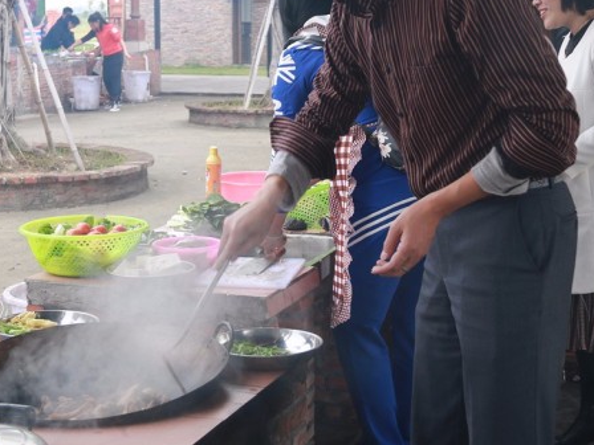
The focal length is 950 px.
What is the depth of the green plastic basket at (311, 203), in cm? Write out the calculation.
Opposite edges: (318, 182), (317, 232)
True size ≈ 21.1 cm
Apparent size = √((318 − 317)² + (232 − 182)²) = 50 px
Distance = focal length × true size / apparent size = 950 × 21.1 / 50 = 400.9 cm
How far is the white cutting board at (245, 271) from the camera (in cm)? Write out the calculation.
Opposite edges: (202, 274), (298, 275)
True size ≈ 32.3 cm
Apparent size = √((298 − 202)² + (275 − 274)²) = 96 px
Distance = focal length × true size / apparent size = 950 × 32.3 / 96 = 319.6 cm
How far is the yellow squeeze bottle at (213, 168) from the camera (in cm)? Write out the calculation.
Opposite edges: (214, 145), (214, 194)
True size ≈ 21.0 cm
Apparent size = 194 − 145 = 49 px
Distance = focal length × true size / apparent size = 950 × 21.0 / 49 = 407.1 cm
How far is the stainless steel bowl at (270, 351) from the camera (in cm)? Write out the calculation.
Opposite edges: (229, 348), (319, 348)
True size ≈ 27.4 cm
Apparent size = 319 − 229 = 90 px
Distance = focal length × true size / apparent size = 950 × 27.4 / 90 = 289.2 cm
